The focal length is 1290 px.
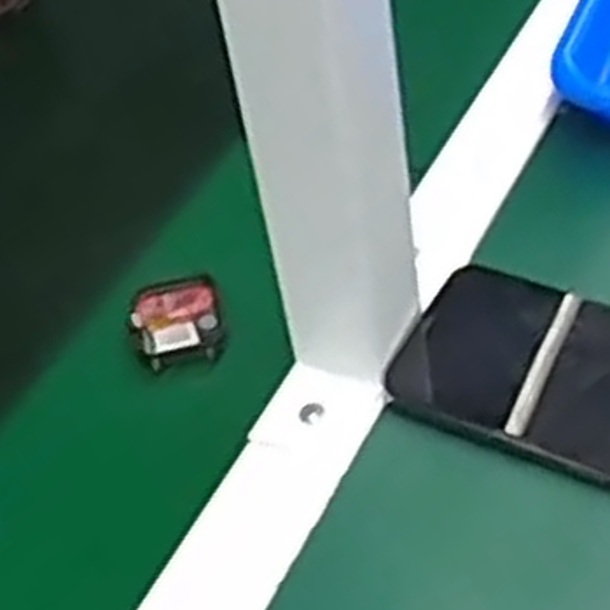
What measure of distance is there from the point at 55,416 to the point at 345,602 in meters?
0.143

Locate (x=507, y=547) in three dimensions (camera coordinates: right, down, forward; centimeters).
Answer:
(7.0, 8.5, 44.6)

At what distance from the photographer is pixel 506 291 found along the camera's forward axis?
20.21 inches

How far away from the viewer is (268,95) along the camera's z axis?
420 millimetres

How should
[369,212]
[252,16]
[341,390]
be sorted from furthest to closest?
1. [341,390]
2. [369,212]
3. [252,16]

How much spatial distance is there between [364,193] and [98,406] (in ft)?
0.489

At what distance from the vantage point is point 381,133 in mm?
439

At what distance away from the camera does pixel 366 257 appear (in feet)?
1.493

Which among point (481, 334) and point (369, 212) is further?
point (481, 334)

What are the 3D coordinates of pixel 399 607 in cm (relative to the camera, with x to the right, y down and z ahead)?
(3.2, 10.3, 43.9)

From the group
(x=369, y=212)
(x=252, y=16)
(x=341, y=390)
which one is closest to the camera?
(x=252, y=16)

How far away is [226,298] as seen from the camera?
540 millimetres

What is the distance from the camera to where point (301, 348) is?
501 mm

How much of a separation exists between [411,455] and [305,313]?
0.217 feet

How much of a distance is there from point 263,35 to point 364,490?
6.65 inches

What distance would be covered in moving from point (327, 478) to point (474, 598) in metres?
0.072

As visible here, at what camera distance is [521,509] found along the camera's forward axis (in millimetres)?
454

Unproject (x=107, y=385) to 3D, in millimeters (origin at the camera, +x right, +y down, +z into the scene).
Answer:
(-77, 32, 520)

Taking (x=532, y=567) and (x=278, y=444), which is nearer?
(x=532, y=567)

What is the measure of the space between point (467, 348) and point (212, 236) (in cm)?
12.4

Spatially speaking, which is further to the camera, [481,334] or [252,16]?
[481,334]

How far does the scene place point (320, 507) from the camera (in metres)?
0.465

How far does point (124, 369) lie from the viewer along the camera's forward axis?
523 millimetres
